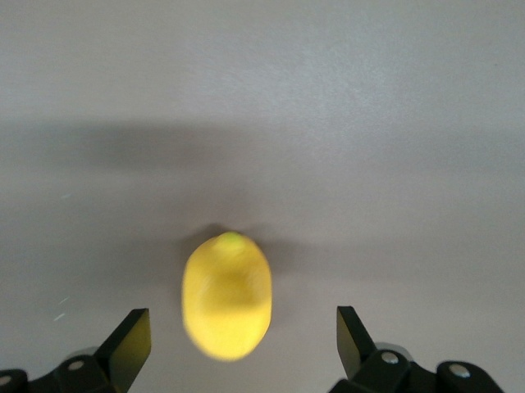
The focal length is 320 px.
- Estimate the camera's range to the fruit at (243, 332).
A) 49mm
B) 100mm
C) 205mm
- C
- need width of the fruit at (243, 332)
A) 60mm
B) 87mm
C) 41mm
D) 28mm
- A
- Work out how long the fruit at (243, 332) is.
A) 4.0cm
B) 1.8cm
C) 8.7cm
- C
